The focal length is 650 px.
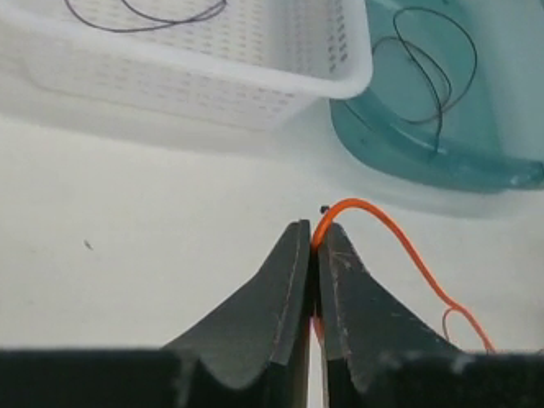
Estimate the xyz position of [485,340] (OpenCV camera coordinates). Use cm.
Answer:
(16.7, 10.6, 49.8)

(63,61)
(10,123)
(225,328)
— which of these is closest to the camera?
(225,328)

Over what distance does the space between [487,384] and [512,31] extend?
714 millimetres

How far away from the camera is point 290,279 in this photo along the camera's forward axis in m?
0.107

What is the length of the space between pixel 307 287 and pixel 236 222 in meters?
0.369

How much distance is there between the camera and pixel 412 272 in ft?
1.666

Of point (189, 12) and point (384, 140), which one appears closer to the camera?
point (384, 140)

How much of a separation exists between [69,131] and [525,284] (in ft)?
1.275

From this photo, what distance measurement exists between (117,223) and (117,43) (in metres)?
0.124

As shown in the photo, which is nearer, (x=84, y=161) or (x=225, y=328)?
(x=225, y=328)

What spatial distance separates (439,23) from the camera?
2.278 feet

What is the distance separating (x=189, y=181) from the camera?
0.480 meters

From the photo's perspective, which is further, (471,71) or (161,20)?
(471,71)

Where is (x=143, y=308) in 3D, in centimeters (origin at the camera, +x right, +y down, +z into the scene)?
(-8.1, 6.6, 42.1)

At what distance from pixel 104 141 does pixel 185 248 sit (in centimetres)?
9.9

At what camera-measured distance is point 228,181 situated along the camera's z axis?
0.492 metres

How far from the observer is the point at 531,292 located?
0.540 meters

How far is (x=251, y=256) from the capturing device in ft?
1.528

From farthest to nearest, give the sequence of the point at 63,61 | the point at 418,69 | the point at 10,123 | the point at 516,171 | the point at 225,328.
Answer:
the point at 418,69 > the point at 516,171 > the point at 10,123 > the point at 63,61 > the point at 225,328

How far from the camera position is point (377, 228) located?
518 mm

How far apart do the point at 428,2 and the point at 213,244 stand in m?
0.418

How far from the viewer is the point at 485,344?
19.56 inches

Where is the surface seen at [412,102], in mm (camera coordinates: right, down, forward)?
(136, -98, 610)
